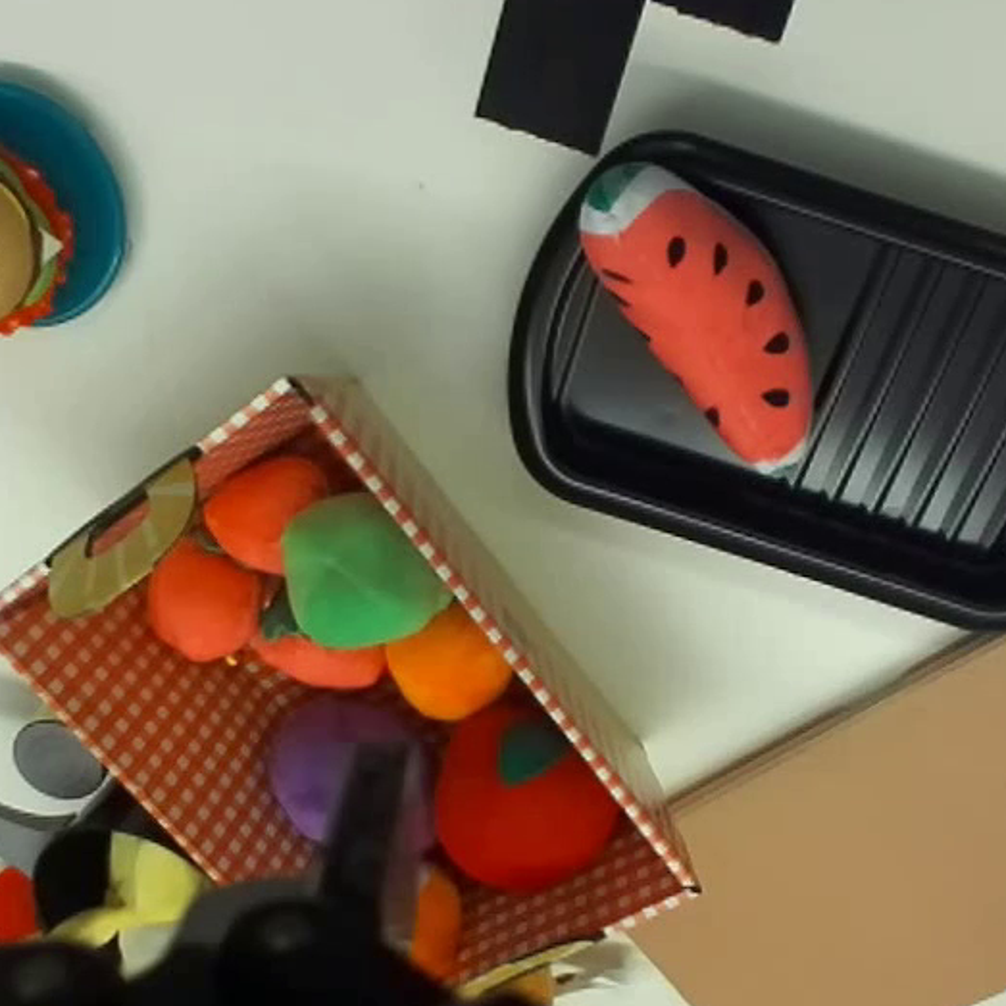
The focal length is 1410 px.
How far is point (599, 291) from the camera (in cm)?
56.1
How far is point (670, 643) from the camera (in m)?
0.64
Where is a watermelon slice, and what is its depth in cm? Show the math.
Pixel: (678, 260)
Endpoints: (653, 353), (772, 258)
Apparent size = sqrt((772 - 653)^2 + (353 - 258)^2) = 152 px
True size ≈ 5.5 cm
Depth = focal length * true size / apparent size = 1410 * 5.5 / 152 = 51.0 cm
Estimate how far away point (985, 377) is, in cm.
55.4
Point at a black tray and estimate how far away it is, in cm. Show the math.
Pixel: (1003, 360)
Endpoints: (786, 567), (906, 206)
Apparent size = sqrt((906 - 786)^2 + (567 - 206)^2) = 380 px
True size ≈ 15.0 cm
Depth = focal length * true size / apparent size = 1410 * 15.0 / 380 = 55.7 cm
